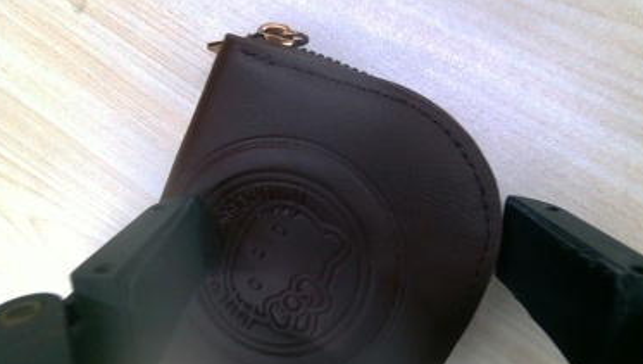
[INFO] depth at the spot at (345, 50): 0.111 metres
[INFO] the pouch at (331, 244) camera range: 0.091 metres
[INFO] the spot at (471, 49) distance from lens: 0.105 metres
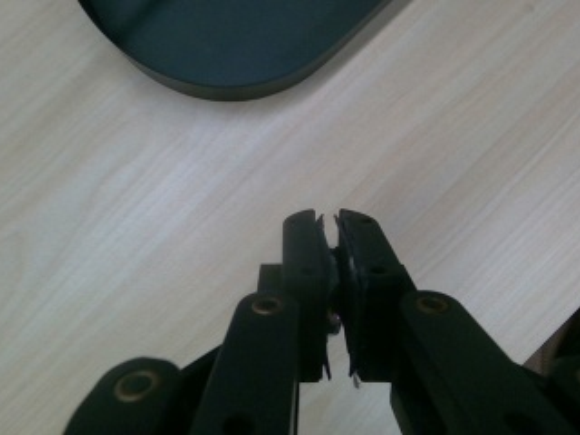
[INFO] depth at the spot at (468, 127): 0.223 metres
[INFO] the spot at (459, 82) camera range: 0.222 metres
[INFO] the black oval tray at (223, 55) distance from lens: 0.210 metres
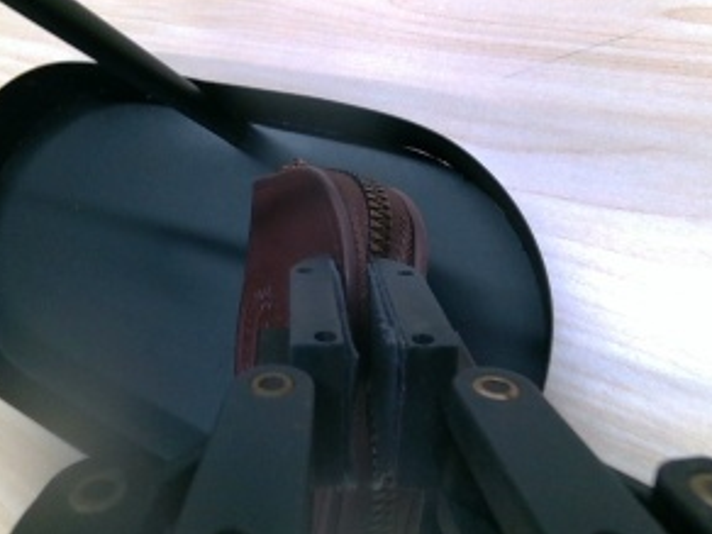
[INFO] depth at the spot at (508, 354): 0.178 metres
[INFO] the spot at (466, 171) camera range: 0.188 metres
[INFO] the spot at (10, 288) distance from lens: 0.260 metres
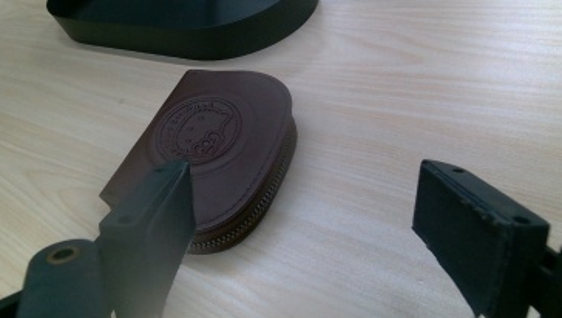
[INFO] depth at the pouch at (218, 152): 0.171 metres
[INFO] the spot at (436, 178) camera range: 0.088 metres
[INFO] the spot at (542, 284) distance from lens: 0.066 metres
